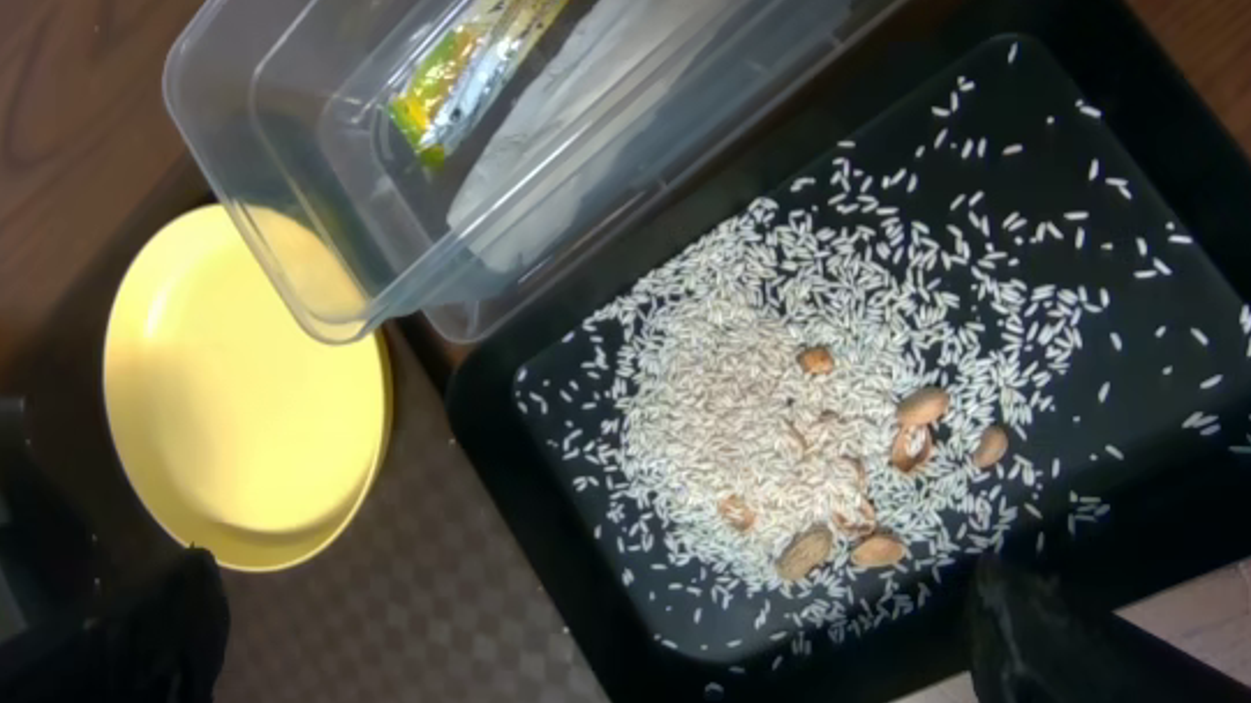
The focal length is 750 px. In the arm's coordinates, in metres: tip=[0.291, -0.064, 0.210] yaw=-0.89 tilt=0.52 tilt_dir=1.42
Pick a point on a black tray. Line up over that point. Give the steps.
Black tray: at (1171, 535)
Going straight down, the gripper lands at: (784, 404)
Gap right in the image ≈ 0.128 m
Gap up in the image ≈ -0.037 m
Image right, in the arm's axes = (cos(yaw), sin(yaw)) = (cos(-0.89), sin(-0.89)) = (0.629, -0.777)
Image up, in the arm's axes = (-sin(yaw), cos(yaw)) = (0.777, 0.629)
Move = gap right · image right + gap up · image up = 0.128 · (0.629, -0.777) + (-0.037) · (0.777, 0.629) = (0.052, -0.123) m
Target = tip + move = (0.291, -0.064) + (0.052, -0.123) = (0.343, -0.187) m
Length of the move = √(0.052² + (-0.123)²) = 0.134 m
Lined up before moving (within 0.02 m)? 0.134 ≥ 0.02, so no
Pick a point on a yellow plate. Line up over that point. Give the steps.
Yellow plate: at (250, 405)
Going straight down, the gripper lands at: (784, 404)
Gap right in the image ≈ -0.273 m
Gap up in the image ≈ -0.016 m
Image right, in the arm's axes = (cos(yaw), sin(yaw)) = (cos(-0.89), sin(-0.89)) = (0.629, -0.777)
Image up, in the arm's axes = (-sin(yaw), cos(yaw)) = (0.777, 0.629)
Move = gap right · image right + gap up · image up = -0.273 · (0.629, -0.777) + (-0.016) · (0.777, 0.629) = (-0.184, 0.202) m
Target = tip + move = (0.291, -0.064) + (-0.184, 0.202) = (0.107, 0.138) m
Length of the move = √((-0.184)² + 0.202²) = 0.273 m
Lined up before moving (within 0.02 m)? 0.273 ≥ 0.02, so no
